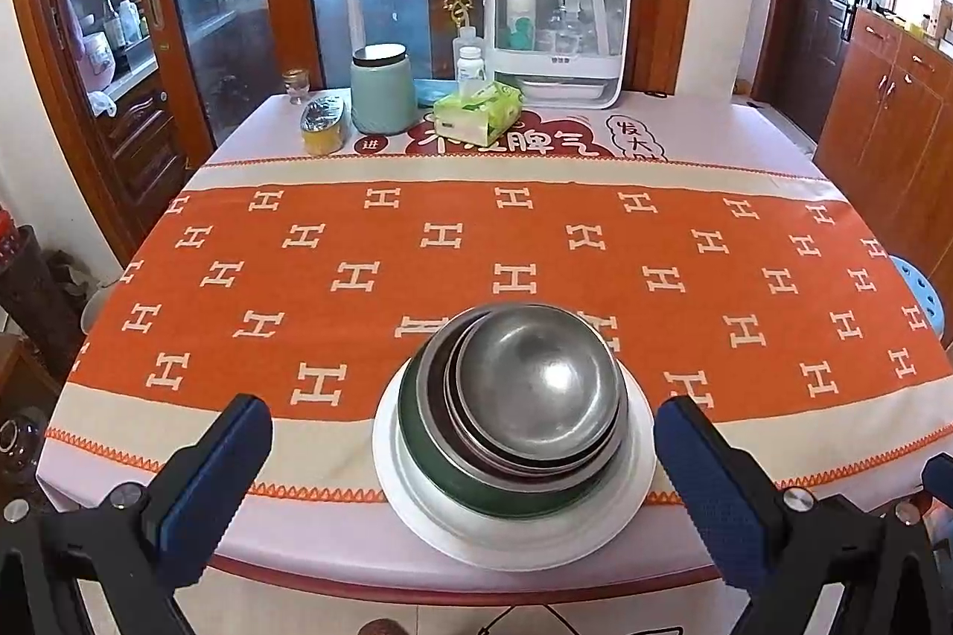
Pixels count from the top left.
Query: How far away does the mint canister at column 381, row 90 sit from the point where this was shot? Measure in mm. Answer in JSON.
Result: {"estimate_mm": 687}
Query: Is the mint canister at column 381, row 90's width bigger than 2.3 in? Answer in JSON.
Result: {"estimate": true}
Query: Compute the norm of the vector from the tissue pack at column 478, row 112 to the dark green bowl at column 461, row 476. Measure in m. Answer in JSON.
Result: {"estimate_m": 0.55}
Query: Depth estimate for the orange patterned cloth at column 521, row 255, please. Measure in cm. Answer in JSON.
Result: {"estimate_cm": 52}
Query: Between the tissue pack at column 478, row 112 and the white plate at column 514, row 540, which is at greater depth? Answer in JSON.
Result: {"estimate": "tissue pack"}
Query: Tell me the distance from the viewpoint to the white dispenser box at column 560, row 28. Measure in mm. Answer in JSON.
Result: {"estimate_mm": 734}
